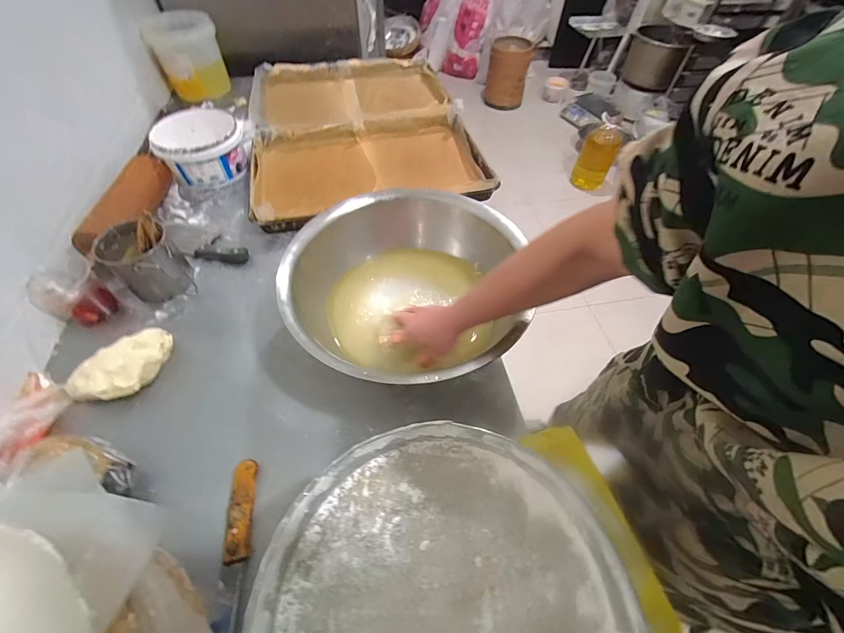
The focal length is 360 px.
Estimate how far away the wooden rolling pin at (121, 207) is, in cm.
81.6
